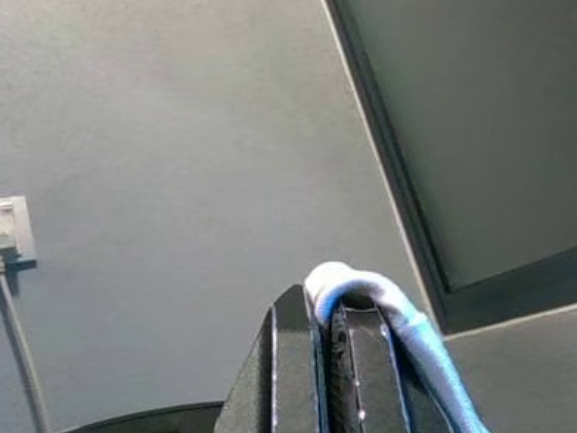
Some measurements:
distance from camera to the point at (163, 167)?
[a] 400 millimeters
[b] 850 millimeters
[b]
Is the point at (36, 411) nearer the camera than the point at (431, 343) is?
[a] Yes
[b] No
[b]
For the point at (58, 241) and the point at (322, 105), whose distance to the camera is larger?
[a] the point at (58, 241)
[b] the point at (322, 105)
[b]
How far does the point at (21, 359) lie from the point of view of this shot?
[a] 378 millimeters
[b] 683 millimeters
[b]
